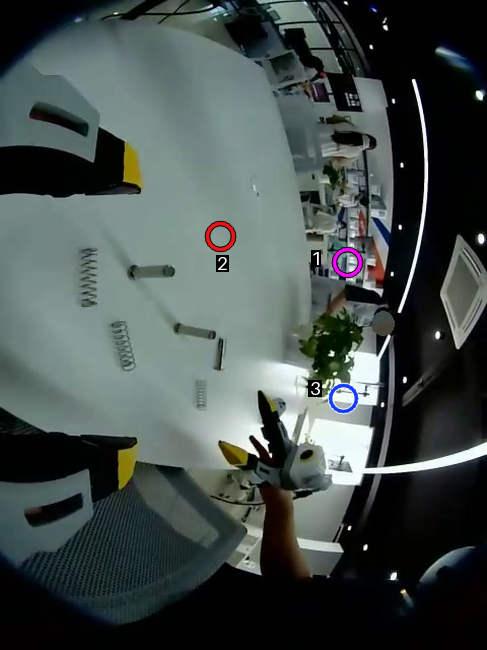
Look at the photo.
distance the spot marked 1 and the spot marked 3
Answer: About 3.22 m.
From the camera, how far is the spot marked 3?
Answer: About 4.56 m.
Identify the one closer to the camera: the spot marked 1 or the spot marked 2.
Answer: The spot marked 2.
